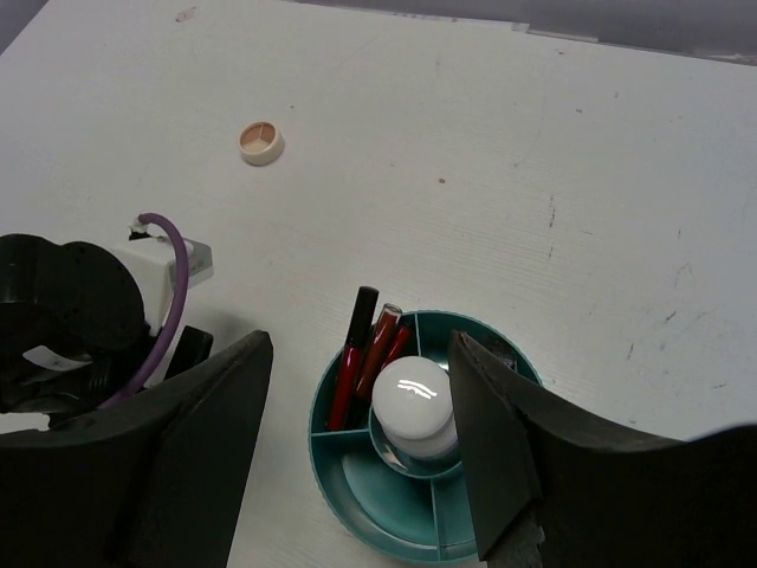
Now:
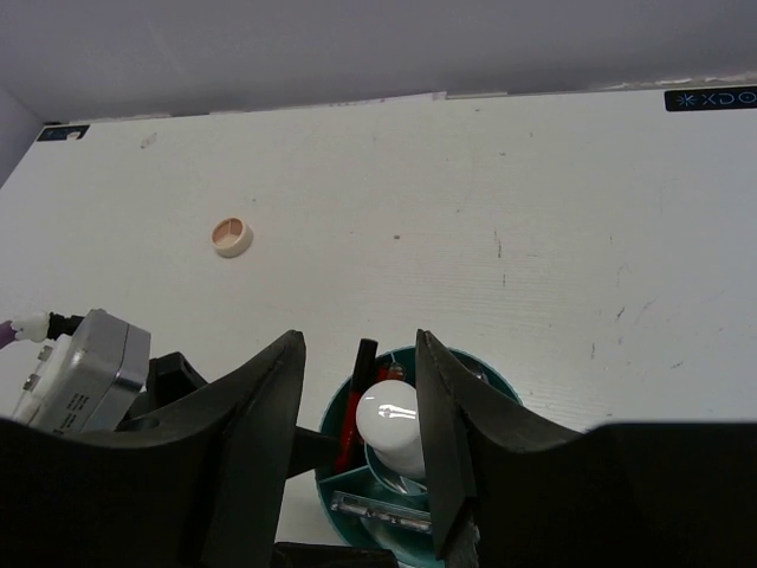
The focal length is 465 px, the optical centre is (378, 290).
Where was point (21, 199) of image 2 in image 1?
[38, 53]
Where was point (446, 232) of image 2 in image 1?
[497, 187]
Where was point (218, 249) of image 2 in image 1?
[244, 153]
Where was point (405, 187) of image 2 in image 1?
[461, 126]
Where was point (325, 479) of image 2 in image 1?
[318, 434]
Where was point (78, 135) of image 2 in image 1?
out of view
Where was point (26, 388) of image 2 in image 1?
moved
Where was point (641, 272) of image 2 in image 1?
[704, 277]
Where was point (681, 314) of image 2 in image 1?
[738, 332]
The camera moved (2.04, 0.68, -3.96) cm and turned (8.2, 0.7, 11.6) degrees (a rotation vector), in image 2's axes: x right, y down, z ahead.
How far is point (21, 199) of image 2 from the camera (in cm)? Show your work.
Same point in image 1: (38, 53)
Lens distortion: small
Without the rotation = (38, 53) rotated by (-8.2, -0.7, -11.6) degrees = (14, 198)
Disparity in x = 14 − 21 = -7 px, too small to triangulate
Depth ≈ 73.8 cm
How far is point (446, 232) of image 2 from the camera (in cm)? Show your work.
Same point in image 1: (497, 187)
Lens distortion: small
Without the rotation = (497, 187) rotated by (-8.2, -0.7, -11.6) degrees = (472, 234)
Disparity in x = 472 − 446 = 26 px
Pixels from centre = 472 − 378 = 94 px
Depth = (focal length × move right − pixels from centre × move ahead) / disparity = (465 × 2.04 − 94 × (-3.96)) / 26 = (948.6 − (-372.24)) / 26 = 1320.84 / 26 = 50.8 cm
